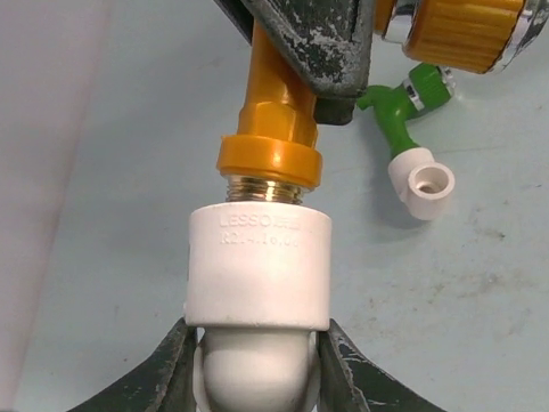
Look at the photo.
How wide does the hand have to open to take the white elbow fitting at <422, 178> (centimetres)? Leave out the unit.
4.1

